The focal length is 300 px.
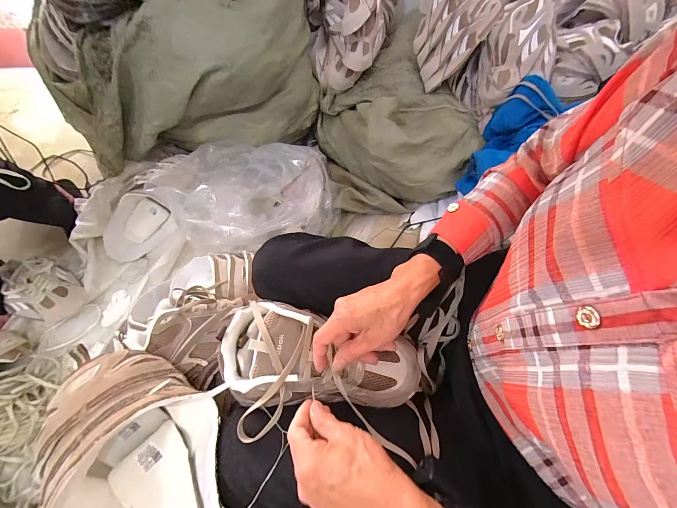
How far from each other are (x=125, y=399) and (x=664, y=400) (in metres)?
0.434

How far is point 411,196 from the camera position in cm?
83.8

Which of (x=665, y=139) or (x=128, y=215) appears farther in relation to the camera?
(x=128, y=215)

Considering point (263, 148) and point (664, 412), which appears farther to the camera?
point (263, 148)

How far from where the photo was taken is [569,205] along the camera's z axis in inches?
7.41

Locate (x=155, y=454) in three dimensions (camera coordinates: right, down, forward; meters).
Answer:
(-0.216, 0.237, 0.351)

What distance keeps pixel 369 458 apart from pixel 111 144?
985 mm

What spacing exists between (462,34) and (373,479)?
0.944m

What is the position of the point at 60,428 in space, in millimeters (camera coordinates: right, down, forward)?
(-291, 182, 311)

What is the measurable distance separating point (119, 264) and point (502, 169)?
40.00 inches

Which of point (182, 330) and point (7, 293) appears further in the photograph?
point (7, 293)

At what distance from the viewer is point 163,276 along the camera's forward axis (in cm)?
83.8

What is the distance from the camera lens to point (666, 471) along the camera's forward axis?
0.424 ft

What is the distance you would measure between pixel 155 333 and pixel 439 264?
0.382 metres

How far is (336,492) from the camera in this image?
23.5 cm

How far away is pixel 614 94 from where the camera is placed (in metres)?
0.220

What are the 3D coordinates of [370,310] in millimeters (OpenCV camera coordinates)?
(32, 55, 291)

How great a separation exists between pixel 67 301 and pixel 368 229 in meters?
0.842

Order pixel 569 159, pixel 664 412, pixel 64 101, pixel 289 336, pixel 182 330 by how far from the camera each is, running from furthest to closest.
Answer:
pixel 64 101 → pixel 182 330 → pixel 289 336 → pixel 569 159 → pixel 664 412

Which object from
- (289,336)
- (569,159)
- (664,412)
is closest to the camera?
(664,412)

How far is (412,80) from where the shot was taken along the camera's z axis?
88.2 cm

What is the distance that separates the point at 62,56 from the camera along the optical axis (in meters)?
0.787

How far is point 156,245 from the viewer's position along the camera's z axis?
2.946 ft
